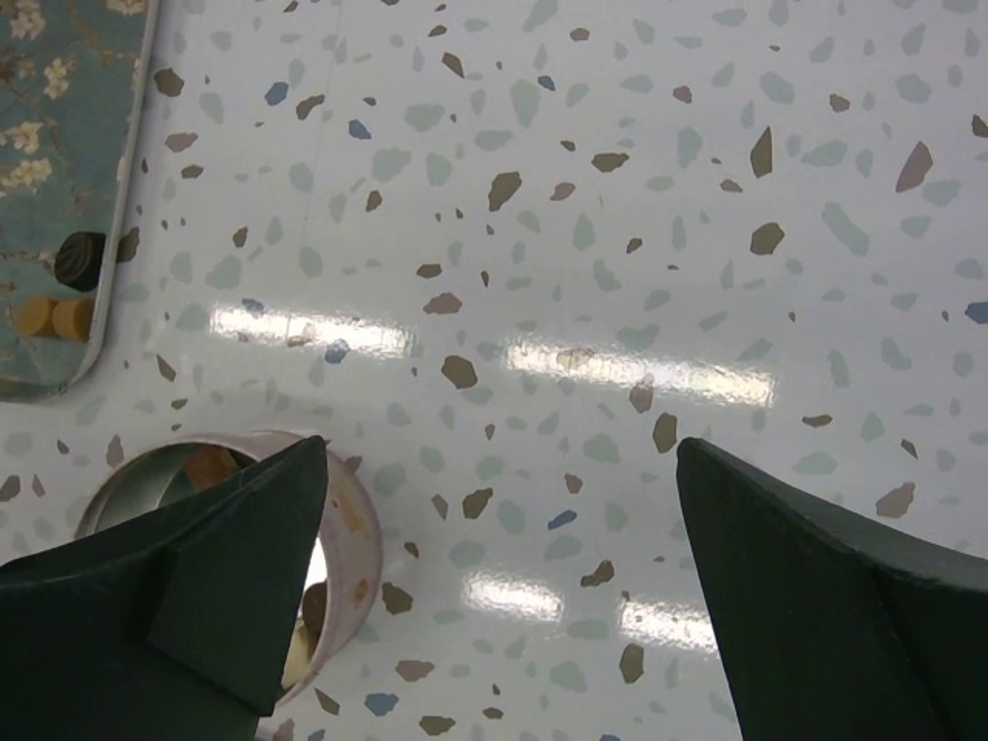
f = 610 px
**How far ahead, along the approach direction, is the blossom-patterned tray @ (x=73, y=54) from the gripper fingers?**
The blossom-patterned tray @ (x=73, y=54) is 30.3 cm ahead.

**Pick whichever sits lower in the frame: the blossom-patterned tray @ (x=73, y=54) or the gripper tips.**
In the frame, the gripper tips appear lower than the blossom-patterned tray @ (x=73, y=54).

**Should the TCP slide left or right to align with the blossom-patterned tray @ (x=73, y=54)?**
Left, judging by the image.

